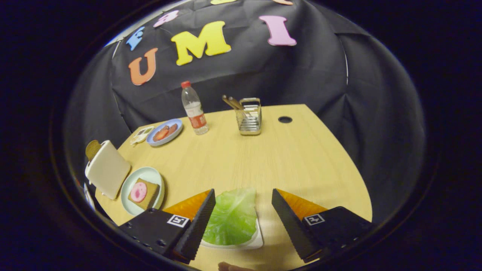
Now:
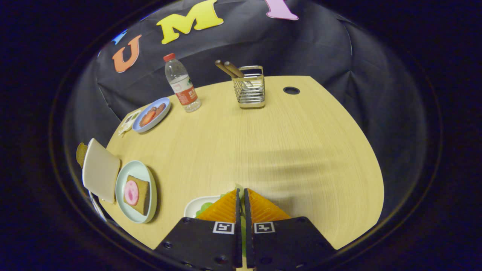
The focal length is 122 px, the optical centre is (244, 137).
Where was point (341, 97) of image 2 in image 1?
[337, 121]
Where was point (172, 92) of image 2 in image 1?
[185, 115]
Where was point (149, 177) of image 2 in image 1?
[160, 181]
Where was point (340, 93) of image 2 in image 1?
[336, 117]
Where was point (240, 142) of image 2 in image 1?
[238, 162]
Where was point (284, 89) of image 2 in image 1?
[279, 119]
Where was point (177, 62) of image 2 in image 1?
[192, 89]
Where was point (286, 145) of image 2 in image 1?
[273, 165]
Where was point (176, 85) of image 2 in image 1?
[190, 110]
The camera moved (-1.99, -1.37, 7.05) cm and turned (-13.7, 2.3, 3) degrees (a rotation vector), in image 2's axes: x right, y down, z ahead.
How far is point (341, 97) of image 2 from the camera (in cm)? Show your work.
Same point in image 1: (337, 121)
Lens distortion: too large to triangulate
Depth ~ 53.1 cm
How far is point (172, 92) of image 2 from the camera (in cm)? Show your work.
Same point in image 1: (185, 115)
Lens distortion: too large to triangulate
Depth ~ 60.7 cm
